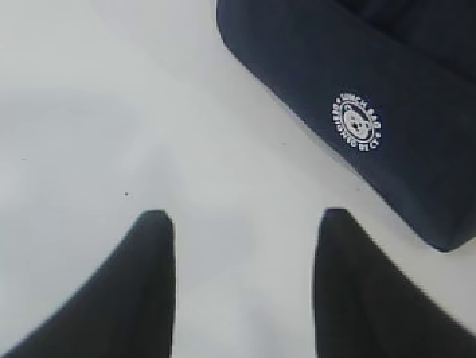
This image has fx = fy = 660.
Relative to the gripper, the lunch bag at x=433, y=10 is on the right.
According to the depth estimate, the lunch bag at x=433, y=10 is 12 inches from the camera.
